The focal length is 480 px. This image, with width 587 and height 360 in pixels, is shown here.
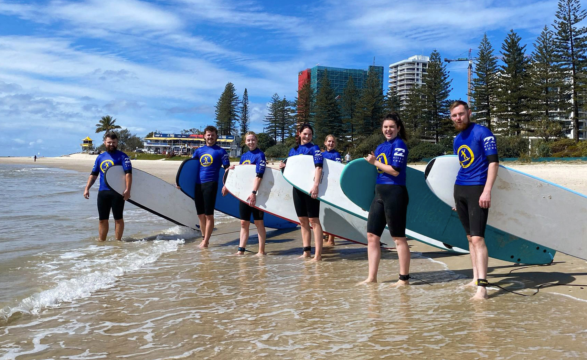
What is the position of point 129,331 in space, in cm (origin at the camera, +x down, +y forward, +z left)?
(97, 306, 105)

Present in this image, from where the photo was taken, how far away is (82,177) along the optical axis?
1217 inches

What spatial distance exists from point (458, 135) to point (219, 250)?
3.51 m

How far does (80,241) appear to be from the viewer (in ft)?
22.8

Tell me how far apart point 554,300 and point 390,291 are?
1206 millimetres

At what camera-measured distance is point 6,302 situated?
3751 mm

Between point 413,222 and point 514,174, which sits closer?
point 514,174

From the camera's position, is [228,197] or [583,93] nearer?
[228,197]

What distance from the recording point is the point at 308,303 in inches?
143

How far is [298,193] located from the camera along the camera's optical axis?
218 inches

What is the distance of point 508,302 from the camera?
138 inches

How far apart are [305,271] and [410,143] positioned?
129 ft

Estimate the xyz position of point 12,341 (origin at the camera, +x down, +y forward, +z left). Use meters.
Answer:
(0.98, 2.92, 1.71)

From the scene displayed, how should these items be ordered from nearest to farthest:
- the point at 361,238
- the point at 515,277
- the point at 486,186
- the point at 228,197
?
the point at 486,186 < the point at 515,277 < the point at 361,238 < the point at 228,197

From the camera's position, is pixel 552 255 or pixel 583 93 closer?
pixel 552 255

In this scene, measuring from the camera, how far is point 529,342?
8.88ft

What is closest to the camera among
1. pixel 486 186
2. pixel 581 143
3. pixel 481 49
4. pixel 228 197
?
pixel 486 186

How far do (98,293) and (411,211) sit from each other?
9.94ft

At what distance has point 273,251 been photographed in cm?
622

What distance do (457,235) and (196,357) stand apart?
3361mm

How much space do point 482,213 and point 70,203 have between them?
12.1 m

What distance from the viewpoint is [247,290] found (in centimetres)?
408

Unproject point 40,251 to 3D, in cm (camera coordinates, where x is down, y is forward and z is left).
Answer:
(91, 612, 322)
